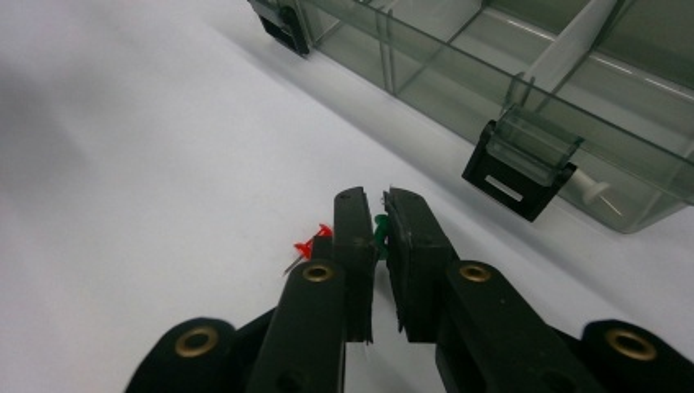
[request] Were the white pushpin exchanged with an item placed at the very middle of the picture, in which direction, right or left, would the item be carried?
[reply] right
[request] If this photo were printed mirror-reversed across a two-page spread, which page would the white pushpin be on, left or right?
[reply] left
